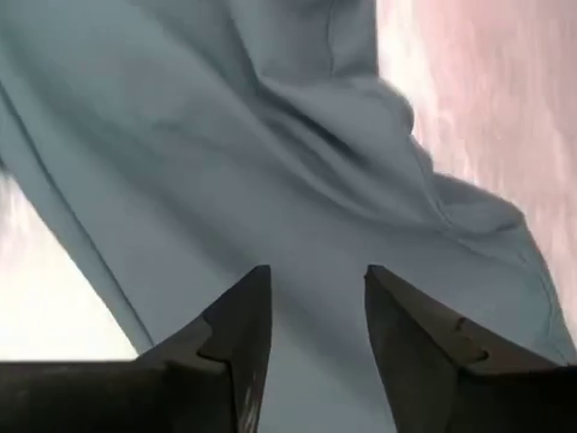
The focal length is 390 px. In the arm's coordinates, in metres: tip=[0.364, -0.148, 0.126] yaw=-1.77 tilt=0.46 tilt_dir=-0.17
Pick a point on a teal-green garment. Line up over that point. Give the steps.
Teal-green garment: at (191, 122)
Where the gripper would land: (300, 270)
Offset right in the picture ≈ -0.064 m
Offset up in the picture ≈ 0.087 m
Picture right, in the arm's axes = (cos(yaw), sin(yaw)) = (cos(-1.77), sin(-1.77)) = (-0.198, -0.980)
Picture up, in the arm's axes = (-sin(yaw), cos(yaw)) = (0.980, -0.198)
Move = offset right × picture right + offset up × picture up = -0.064 × (-0.198, -0.980) + 0.087 × (0.980, -0.198) = (0.098, 0.045) m
New position = tip + move = (0.364, -0.148) + (0.098, 0.045) = (0.462, -0.103) m
Length of the move = √(0.098² + 0.045²) = 0.108 m
Lined up before moving (within 0.02 m)? 0.108 ≥ 0.02, so no
